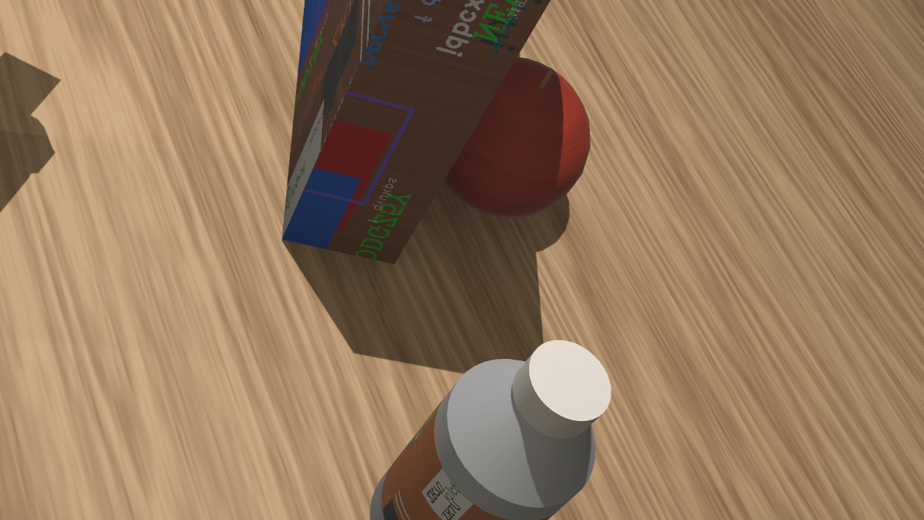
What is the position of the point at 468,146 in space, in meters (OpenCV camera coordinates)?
(0.003, -0.053, 0.504)

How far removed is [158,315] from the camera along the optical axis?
44.8 centimetres

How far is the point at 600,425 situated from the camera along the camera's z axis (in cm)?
50.4

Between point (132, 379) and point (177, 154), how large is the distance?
12.0 centimetres

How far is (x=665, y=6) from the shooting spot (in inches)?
28.74

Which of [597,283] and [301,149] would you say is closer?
[301,149]

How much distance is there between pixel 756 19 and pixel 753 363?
1.004 ft

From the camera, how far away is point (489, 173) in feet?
1.655

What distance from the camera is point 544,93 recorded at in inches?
20.00

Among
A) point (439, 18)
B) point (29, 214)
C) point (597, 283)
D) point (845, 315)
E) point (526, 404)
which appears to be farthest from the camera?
point (845, 315)

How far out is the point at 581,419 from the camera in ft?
1.129

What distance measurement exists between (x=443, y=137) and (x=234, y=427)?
0.474 ft

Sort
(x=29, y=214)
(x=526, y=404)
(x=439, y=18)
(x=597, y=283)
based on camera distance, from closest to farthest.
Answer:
(x=526, y=404)
(x=439, y=18)
(x=29, y=214)
(x=597, y=283)

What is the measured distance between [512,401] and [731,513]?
0.196 meters

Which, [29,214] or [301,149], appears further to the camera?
[301,149]

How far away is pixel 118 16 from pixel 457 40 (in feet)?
0.720

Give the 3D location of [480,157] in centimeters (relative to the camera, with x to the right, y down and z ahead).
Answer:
(0.9, -4.8, 50.3)

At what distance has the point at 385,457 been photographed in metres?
0.450

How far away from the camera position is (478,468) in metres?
0.360

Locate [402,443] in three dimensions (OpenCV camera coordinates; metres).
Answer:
(-0.025, 0.078, 0.457)

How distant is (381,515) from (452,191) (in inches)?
6.89

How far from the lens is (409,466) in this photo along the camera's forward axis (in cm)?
39.8
